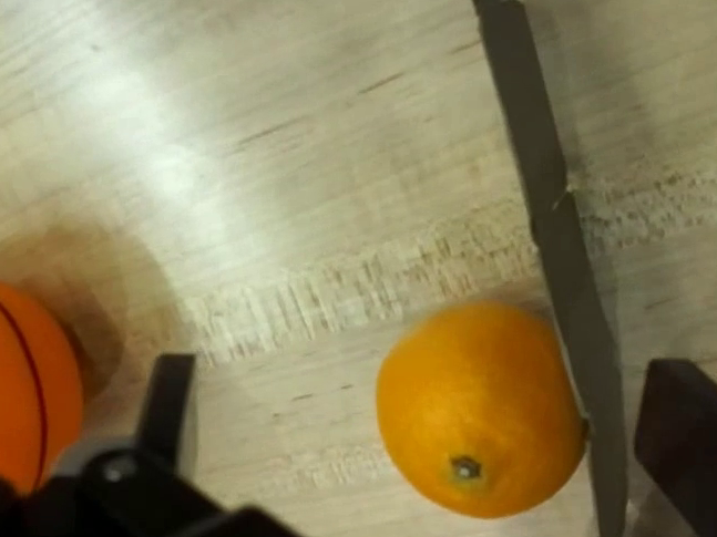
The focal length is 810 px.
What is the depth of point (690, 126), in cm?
20.4
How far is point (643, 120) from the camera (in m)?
0.207
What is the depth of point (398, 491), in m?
0.274
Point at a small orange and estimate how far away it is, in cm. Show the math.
Pixel: (479, 420)
Edge pixels: (445, 311), (508, 515)
Size in pixels = √((508 - 445)² + (515 - 311)²) = 214 px
True size ≈ 5.3 cm
Depth = focal length · true size / size in pixels = 810 · 5.3 / 214 = 20.1 cm
